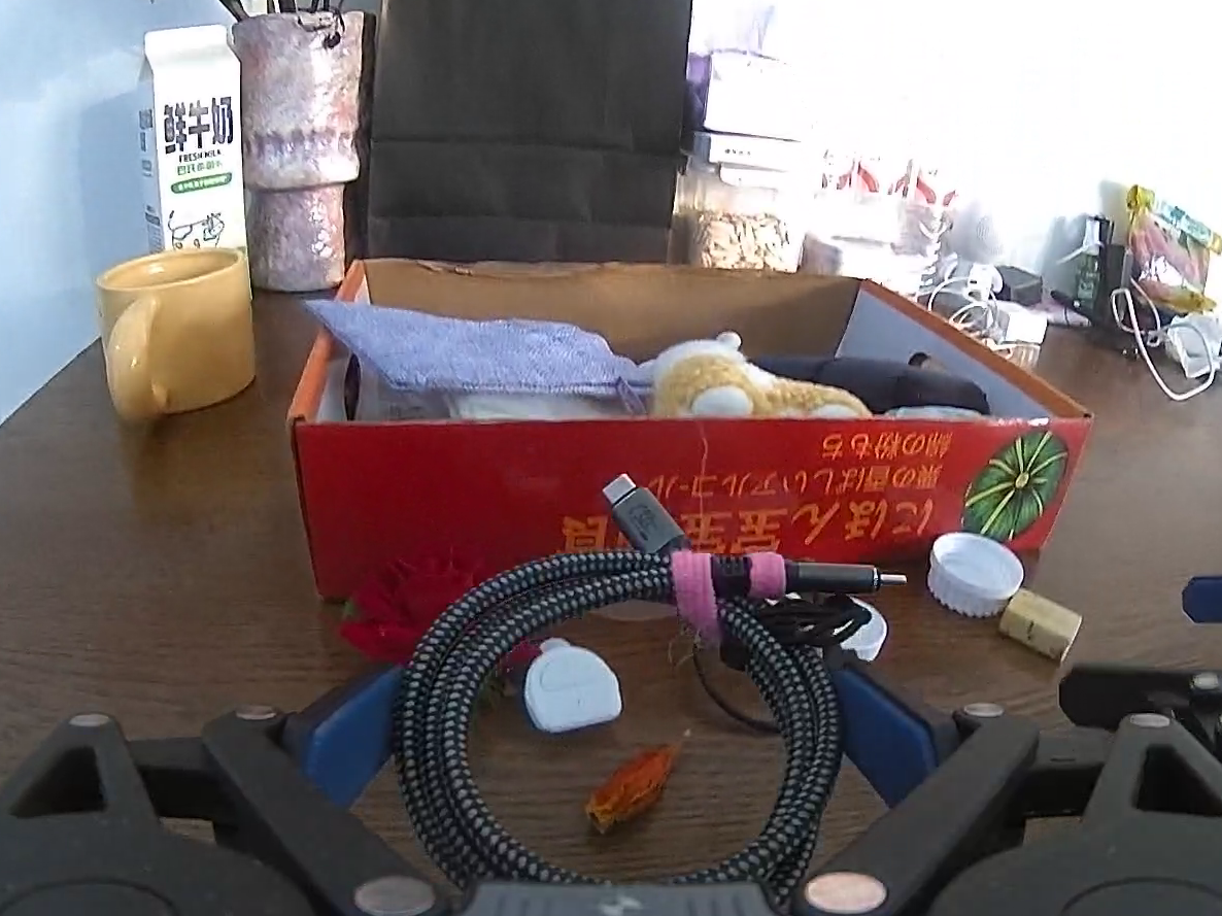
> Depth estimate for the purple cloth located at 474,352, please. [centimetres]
Approximately 30.0cm.
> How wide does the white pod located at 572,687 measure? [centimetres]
Approximately 2.9cm.
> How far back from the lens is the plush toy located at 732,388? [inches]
Approximately 12.5in.
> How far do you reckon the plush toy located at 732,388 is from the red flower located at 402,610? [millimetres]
Approximately 166mm.
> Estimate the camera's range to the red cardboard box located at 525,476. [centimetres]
Approximately 24.7cm.
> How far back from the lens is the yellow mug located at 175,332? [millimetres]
Approximately 359mm.
